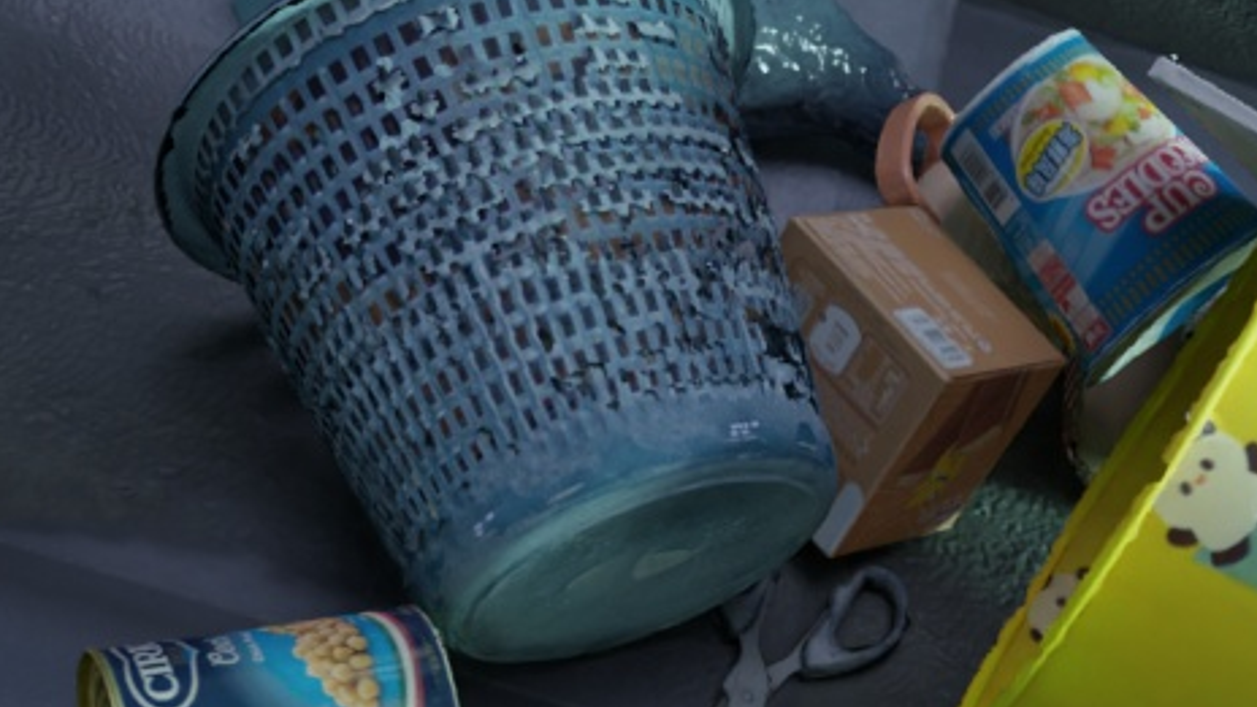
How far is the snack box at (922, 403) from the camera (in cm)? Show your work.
Endpoints: (917, 207), (917, 539)
True size ≈ 12.8 cm
Size in the image = 539 - 207 = 332 px
Focal length ≈ 2490 px
Depth = focal length * true size / size in the image = 2490 * 12.8 / 332 = 96.0 cm
